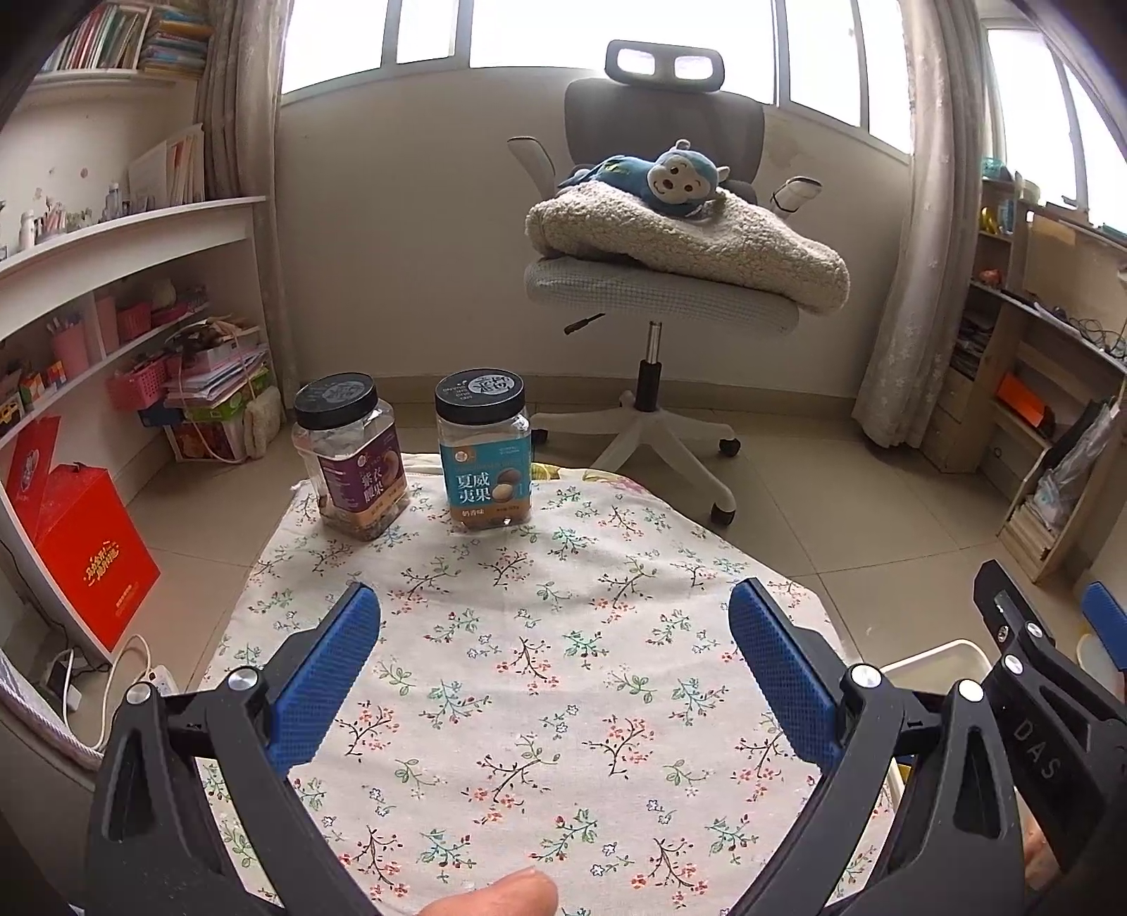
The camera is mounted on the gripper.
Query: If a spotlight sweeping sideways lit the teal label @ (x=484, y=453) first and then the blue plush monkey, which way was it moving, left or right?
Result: right
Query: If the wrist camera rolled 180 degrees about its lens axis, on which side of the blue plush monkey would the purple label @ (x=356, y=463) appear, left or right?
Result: right
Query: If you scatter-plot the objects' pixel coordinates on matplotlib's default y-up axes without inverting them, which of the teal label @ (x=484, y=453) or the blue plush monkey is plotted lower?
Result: the blue plush monkey
